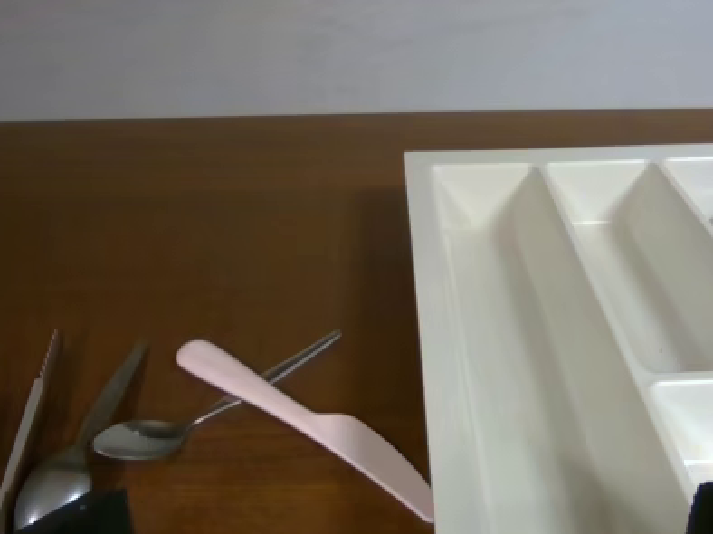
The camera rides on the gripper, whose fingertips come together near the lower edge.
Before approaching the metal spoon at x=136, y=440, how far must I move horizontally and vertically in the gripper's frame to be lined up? The alignment correction needed for the metal spoon at x=136, y=440 in the gripper frame is 13.2 centimetres left and 10.7 centimetres down.
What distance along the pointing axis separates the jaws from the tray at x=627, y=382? Measured along the approach axis, the fingertips are short of the tray by 14.9 centimetres.
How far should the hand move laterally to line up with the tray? The side-to-side move that centers the gripper on the tray is 9.5 centimetres right.
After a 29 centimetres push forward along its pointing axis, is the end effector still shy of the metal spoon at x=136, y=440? No
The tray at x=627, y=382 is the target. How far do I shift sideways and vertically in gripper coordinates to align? The in-plane displacement from the gripper axis to the tray at x=627, y=382 amounts to 9.5 centimetres right and 7.2 centimetres down.
